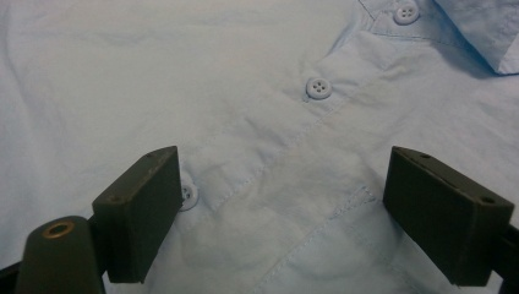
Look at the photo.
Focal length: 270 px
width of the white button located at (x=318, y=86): 1.2 cm
